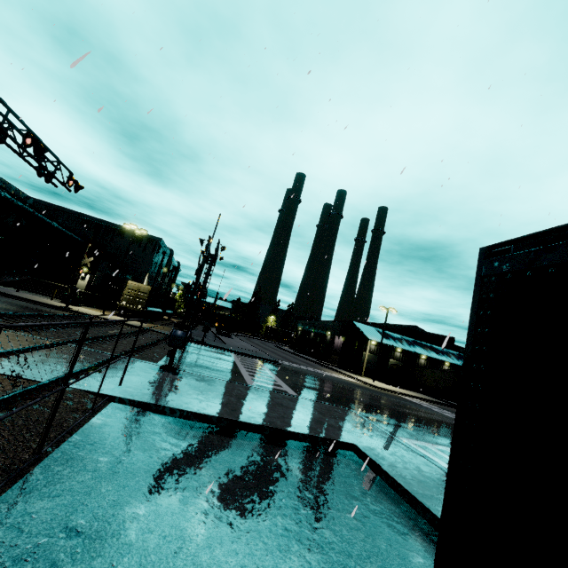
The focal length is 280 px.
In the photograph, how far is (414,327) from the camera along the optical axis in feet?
163

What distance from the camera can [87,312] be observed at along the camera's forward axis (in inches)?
1032

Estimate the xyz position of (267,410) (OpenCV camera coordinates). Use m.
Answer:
(-0.57, 4.37, 9.80)

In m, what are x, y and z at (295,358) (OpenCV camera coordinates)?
(1.82, 12.18, 46.69)

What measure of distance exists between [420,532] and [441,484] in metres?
2.09

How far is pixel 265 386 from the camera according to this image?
1551cm

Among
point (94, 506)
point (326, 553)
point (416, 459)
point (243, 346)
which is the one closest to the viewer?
point (94, 506)

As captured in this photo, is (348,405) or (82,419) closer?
(82,419)

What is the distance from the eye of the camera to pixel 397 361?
159ft

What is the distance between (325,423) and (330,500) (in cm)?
416

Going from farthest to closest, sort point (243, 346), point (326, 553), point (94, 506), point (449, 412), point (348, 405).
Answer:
point (243, 346)
point (449, 412)
point (348, 405)
point (326, 553)
point (94, 506)

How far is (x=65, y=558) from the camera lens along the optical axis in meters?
2.94

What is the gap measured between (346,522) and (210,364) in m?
13.8

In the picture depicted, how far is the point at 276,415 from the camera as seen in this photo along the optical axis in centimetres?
945

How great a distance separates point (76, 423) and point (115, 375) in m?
3.87

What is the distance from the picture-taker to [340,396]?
63.1 feet

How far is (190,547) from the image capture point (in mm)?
3822

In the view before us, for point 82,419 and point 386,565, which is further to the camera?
point 82,419

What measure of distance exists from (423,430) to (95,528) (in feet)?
52.4

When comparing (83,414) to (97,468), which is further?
(83,414)

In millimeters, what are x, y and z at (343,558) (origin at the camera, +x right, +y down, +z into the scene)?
(928, 4254, 4398)

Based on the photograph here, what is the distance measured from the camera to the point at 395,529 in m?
5.57

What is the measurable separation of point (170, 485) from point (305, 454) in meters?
4.43
